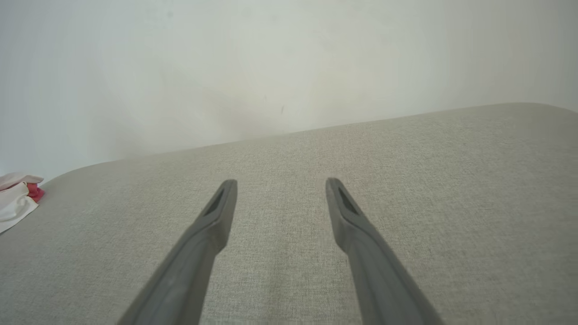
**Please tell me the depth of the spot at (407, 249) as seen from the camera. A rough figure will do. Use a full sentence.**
The spot at (407, 249) has a depth from the camera of 6 inches.

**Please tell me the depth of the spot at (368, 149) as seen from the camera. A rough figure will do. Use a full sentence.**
The spot at (368, 149) has a depth from the camera of 11 inches.

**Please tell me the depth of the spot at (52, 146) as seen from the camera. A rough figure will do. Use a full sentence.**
The spot at (52, 146) has a depth from the camera of 27 inches.

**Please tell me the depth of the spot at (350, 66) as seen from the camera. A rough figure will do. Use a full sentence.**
The spot at (350, 66) has a depth from the camera of 19 inches.

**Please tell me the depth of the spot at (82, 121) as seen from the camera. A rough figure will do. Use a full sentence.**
The spot at (82, 121) has a depth from the camera of 25 inches.

